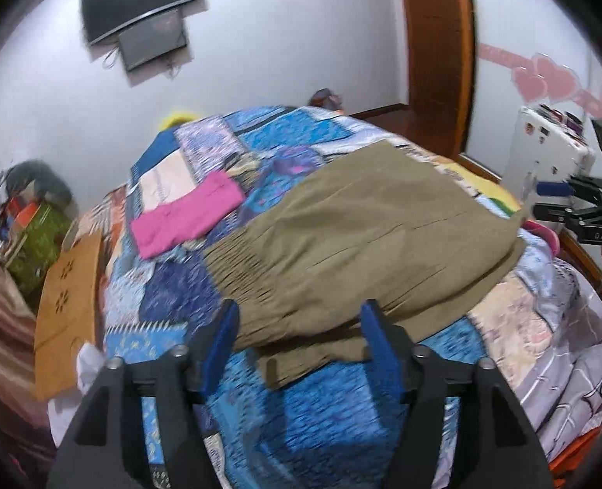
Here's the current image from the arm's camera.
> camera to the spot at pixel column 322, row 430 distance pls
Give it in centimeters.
12.5 cm.
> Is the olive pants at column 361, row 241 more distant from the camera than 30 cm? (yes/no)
No.
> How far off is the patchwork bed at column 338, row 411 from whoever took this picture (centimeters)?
13.1 cm.
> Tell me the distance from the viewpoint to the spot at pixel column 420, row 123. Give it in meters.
1.804 m.
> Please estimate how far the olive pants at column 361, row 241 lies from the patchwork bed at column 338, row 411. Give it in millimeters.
141 mm.
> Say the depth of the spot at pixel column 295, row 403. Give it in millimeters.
146 mm.
